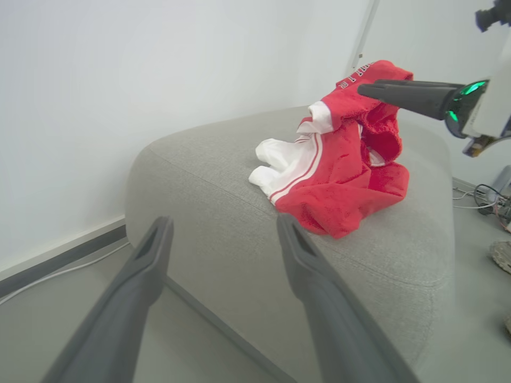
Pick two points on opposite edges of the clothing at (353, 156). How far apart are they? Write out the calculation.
Physical span ≈ 17.5 cm
Edges: (312, 104), (392, 205)
Apparent span = √((392 - 312)² + (205 - 104)²) = 129 px
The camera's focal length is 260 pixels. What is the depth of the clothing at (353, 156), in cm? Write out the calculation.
Distance = focal length · physical span / apparent span = 260 · 17.5 / 129 = 35.3 cm
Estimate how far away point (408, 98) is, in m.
0.253
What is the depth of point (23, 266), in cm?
55.2
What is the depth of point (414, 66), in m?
1.206
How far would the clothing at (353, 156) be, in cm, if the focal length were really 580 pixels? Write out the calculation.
Distance = focal length · physical span / apparent span = 580 · 17.5 / 129 = 78.7 cm
